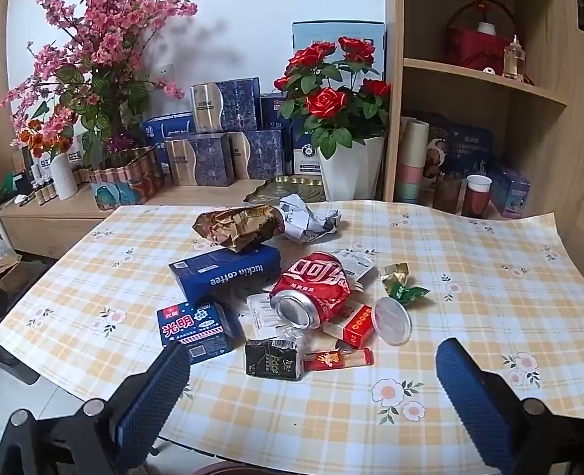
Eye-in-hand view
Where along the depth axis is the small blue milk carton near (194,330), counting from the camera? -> The small blue milk carton near (194,330) sits about 36.2 cm away.
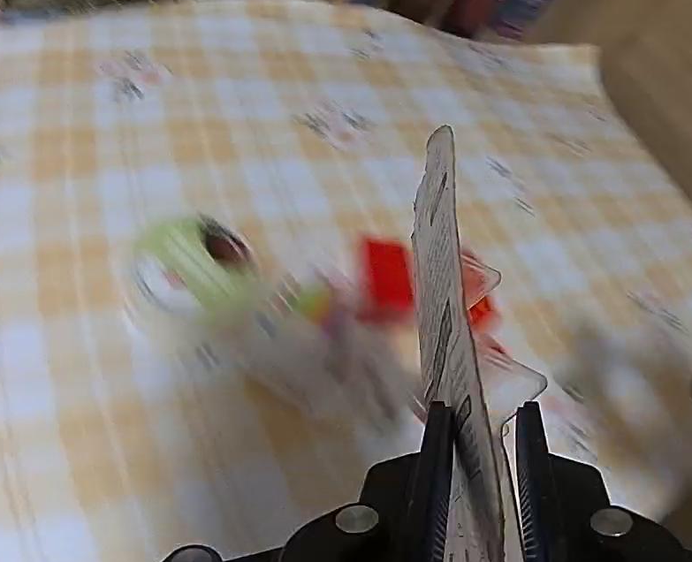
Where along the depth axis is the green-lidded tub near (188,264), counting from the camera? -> The green-lidded tub near (188,264) sits about 30.2 cm away.
